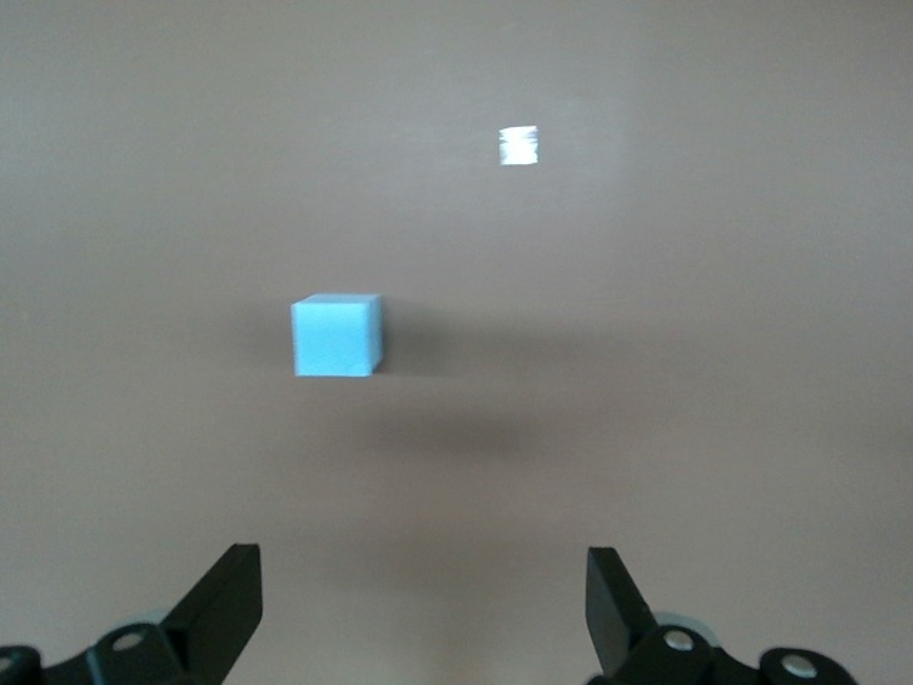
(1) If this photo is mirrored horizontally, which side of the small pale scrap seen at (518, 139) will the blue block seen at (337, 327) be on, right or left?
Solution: Right.
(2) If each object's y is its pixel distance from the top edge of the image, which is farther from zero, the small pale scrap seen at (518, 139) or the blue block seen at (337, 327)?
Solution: The blue block.
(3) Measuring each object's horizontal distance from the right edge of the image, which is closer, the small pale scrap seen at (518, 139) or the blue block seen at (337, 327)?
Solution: The small pale scrap.
